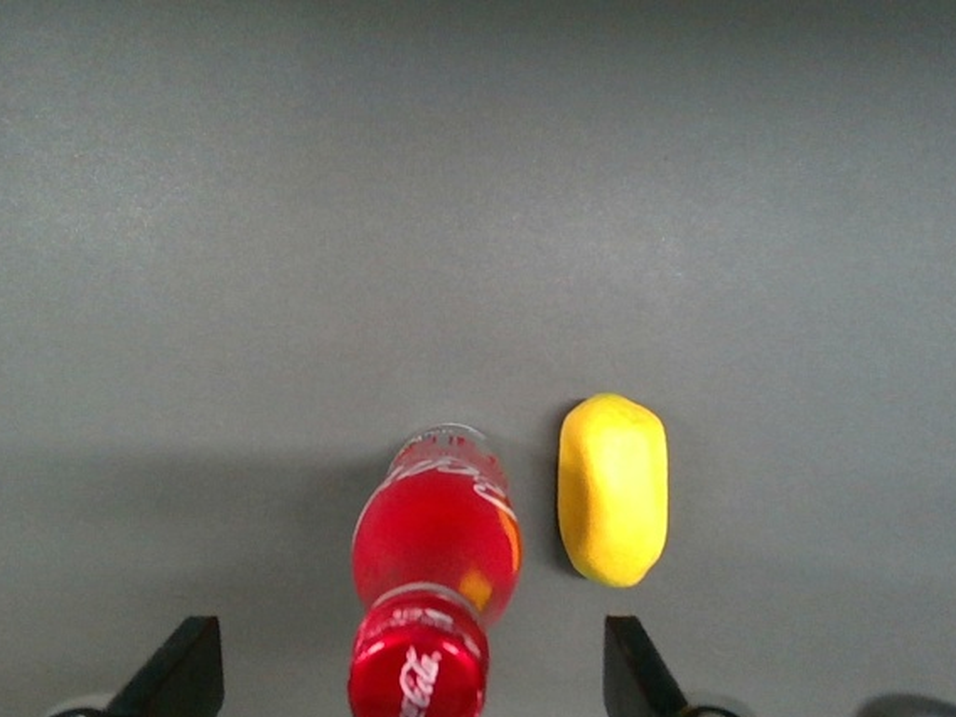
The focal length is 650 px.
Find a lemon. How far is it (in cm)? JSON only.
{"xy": [612, 442], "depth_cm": 25.9}
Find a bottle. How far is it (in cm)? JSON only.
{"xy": [435, 540], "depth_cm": 16.7}
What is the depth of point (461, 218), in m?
0.293
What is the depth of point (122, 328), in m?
0.303
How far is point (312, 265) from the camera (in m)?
0.297
